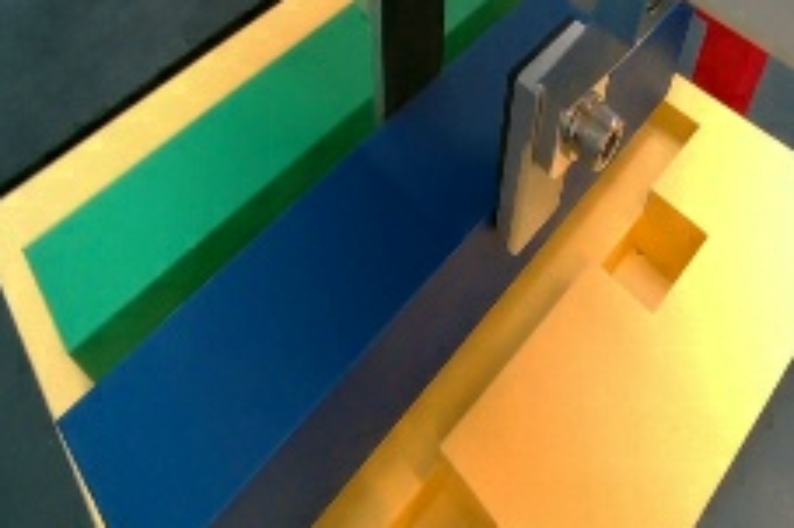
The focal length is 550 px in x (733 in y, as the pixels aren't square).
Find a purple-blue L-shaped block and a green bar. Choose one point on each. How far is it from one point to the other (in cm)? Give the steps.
Purple-blue L-shaped block: at (225, 438), depth ≈ 10.5 cm
Green bar: at (110, 274), depth ≈ 15.5 cm
Gap in the image plane ≈ 5.6 cm
Depth gap = 15.5 − 10.5 = 5.0 cm
Distance = √(gap in the image plane² + depth gap²) = √(5.6² + 5.0²) = 7.5 cm
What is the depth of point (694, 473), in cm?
14.6
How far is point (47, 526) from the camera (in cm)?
20.4
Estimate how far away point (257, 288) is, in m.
0.121
